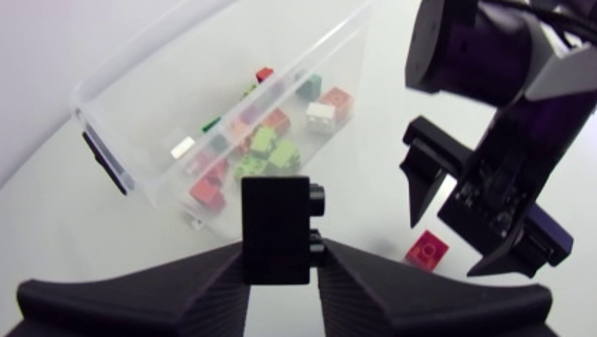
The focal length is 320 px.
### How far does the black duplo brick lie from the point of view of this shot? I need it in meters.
~0.096 metres

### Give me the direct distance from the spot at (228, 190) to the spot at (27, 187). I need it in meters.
~0.469 metres

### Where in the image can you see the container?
(215, 27)

